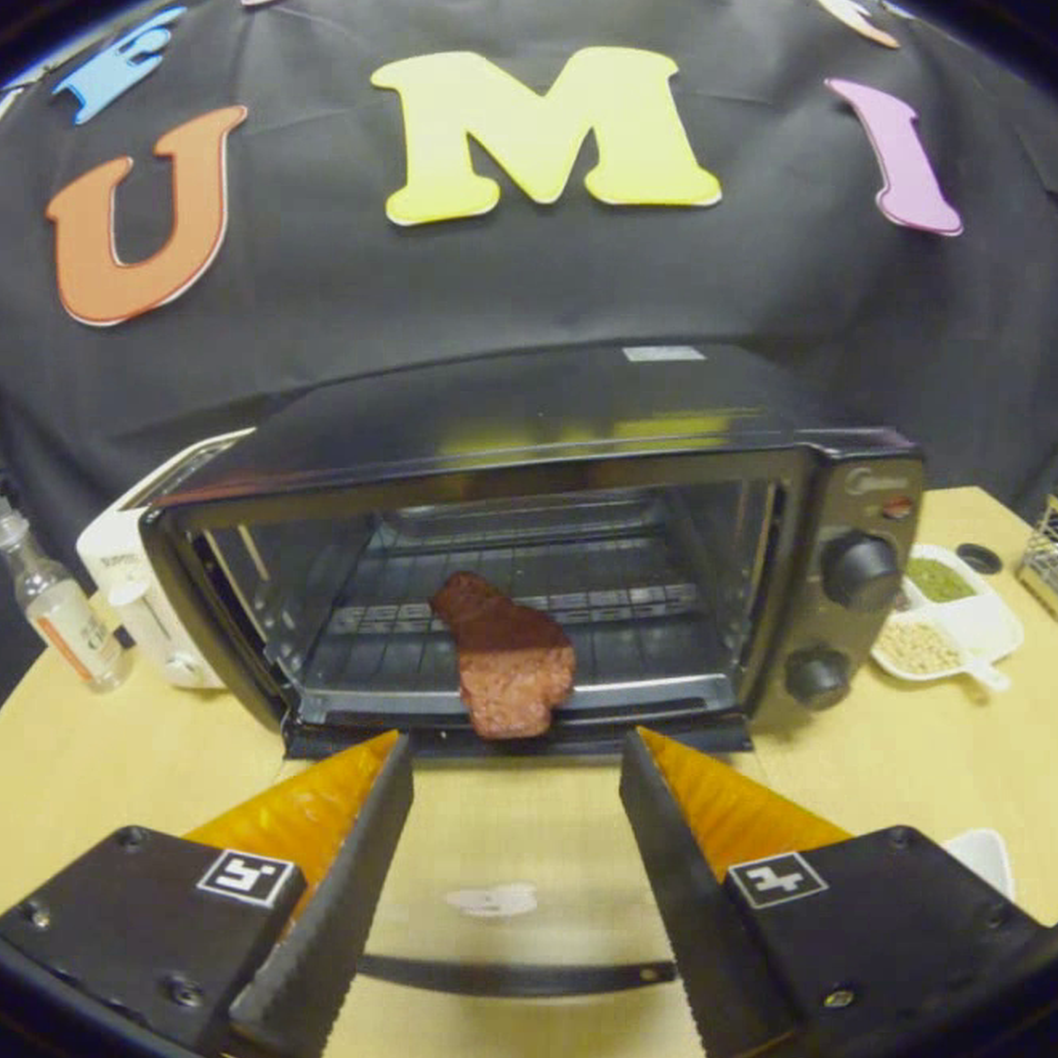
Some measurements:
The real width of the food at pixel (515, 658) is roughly 5.6 cm.
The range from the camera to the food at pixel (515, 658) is 24.8 cm.
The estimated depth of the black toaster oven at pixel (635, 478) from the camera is 16.8 cm.
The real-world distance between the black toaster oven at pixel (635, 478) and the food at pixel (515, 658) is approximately 12.7 cm.
